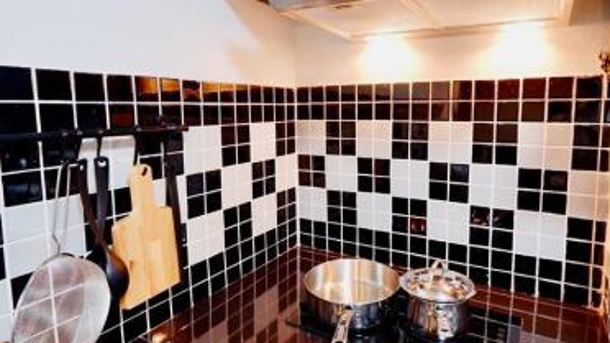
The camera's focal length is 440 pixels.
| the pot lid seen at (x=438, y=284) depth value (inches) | 35.4 |
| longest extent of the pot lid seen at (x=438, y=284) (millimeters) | 150 |
